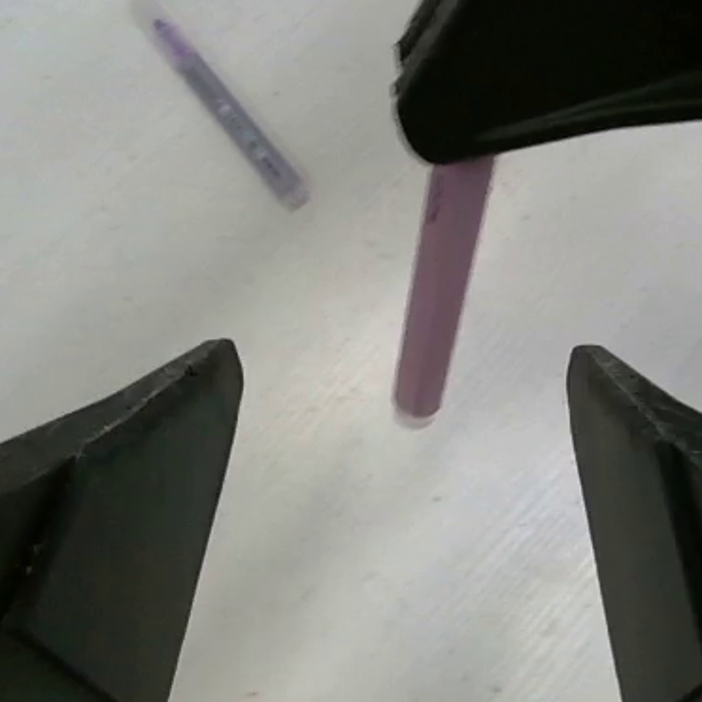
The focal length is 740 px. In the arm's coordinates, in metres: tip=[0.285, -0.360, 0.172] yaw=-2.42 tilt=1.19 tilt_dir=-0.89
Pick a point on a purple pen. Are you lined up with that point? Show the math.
Purple pen: pixel (219, 104)
Where the gripper would land if it went straight down: (384, 433)
Gap right in the image ≈ -0.073 m
Gap up in the image ≈ 0.136 m
Image right, in the arm's axes = (cos(yaw), sin(yaw)) = (cos(-2.42), sin(-2.42)) = (-0.751, -0.661)
Image up, in the arm's axes = (-sin(yaw), cos(yaw)) = (0.661, -0.751)
Move = gap right · image right + gap up · image up = -0.073 · (-0.751, -0.661) + 0.136 · (0.661, -0.751) = (0.145, -0.054) m
Goal = tip + move = (0.285, -0.360) + (0.145, -0.054) = (0.430, -0.414) m
Length of the move = √(0.145² + (-0.054)²) = 0.155 m
Lined up (within 0.02 m)? 0.155 ≥ 0.02, so no
